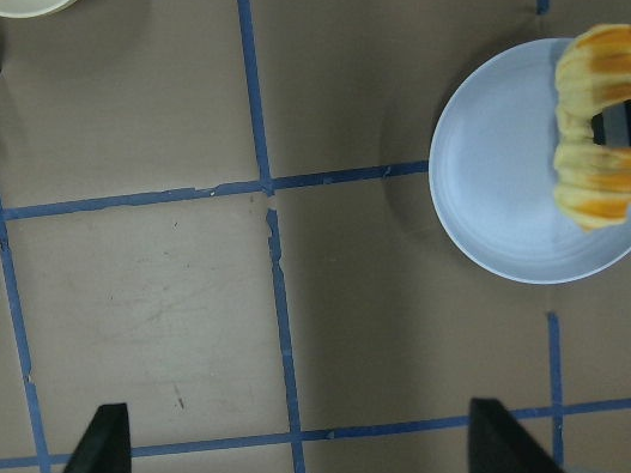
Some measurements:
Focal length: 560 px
- The plate seen at (496, 135): nearer than 100 centimeters to the end effector's fingertips? Yes or no?
- Yes
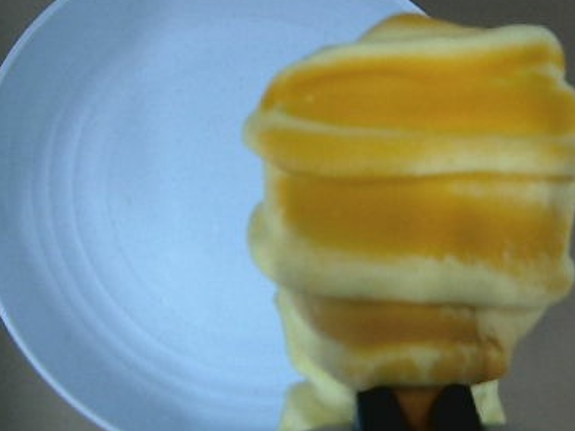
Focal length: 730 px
- The plate seen at (116, 177): nearer than 6.8 centimeters to the end effector's fingertips? Yes or no?
- No
